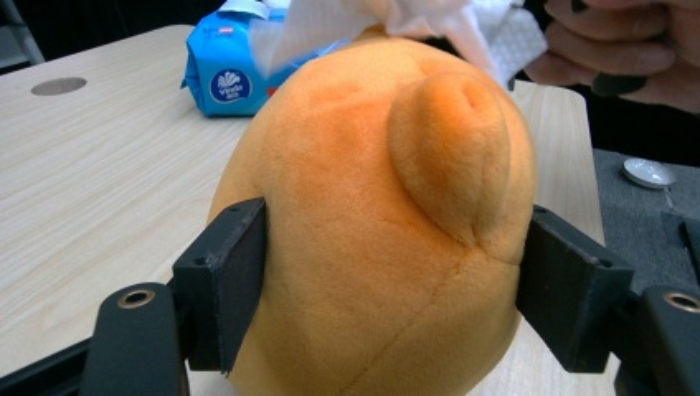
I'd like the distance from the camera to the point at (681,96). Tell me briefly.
Measured from the camera, the point at (681,96) is 18.3 cm away.

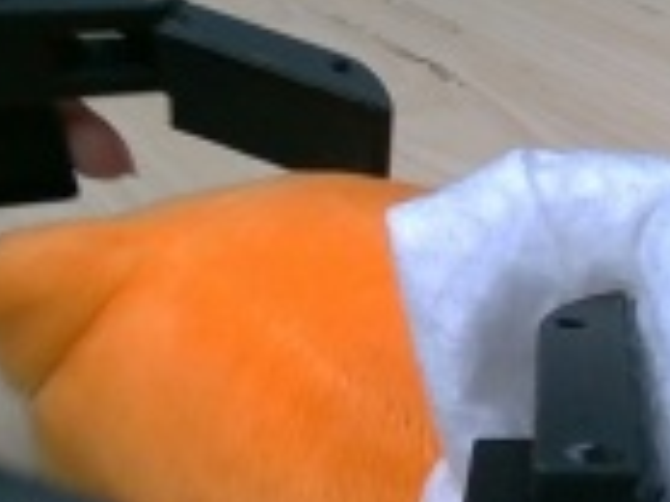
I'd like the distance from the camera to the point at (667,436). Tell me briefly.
Measured from the camera, the point at (667,436) is 8.4 cm away.

